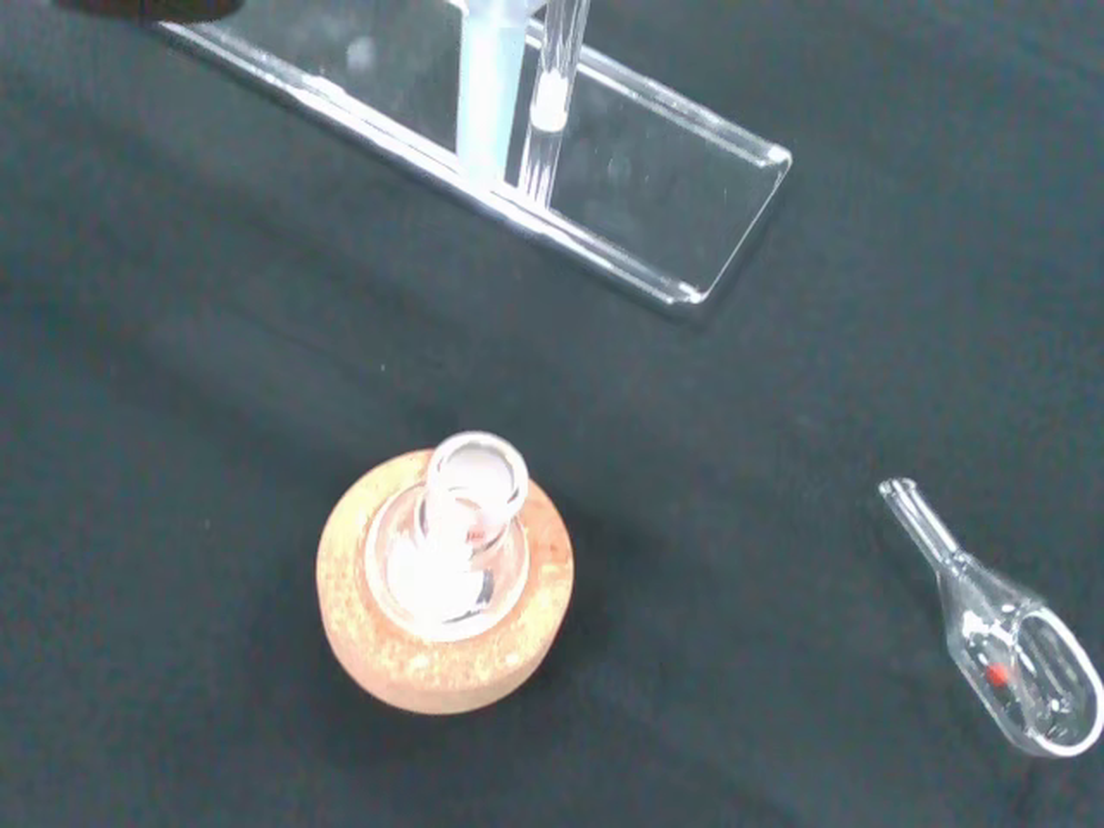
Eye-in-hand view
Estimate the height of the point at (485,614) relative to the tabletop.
About 3.2 cm
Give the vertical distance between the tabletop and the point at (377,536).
About 3.4 cm
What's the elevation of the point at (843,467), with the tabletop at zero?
About 0.0 cm
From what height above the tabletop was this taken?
About 33.6 cm
